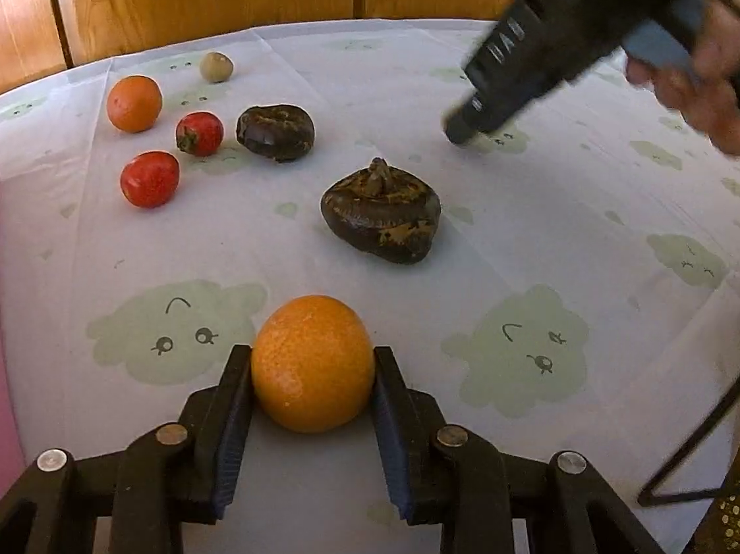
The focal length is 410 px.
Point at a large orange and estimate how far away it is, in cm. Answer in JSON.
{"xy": [312, 352], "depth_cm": 9.7}
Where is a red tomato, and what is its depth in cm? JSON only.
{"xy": [150, 175], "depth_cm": 17.6}
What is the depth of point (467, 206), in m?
0.187
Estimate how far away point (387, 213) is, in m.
0.148
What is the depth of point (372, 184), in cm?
15.3
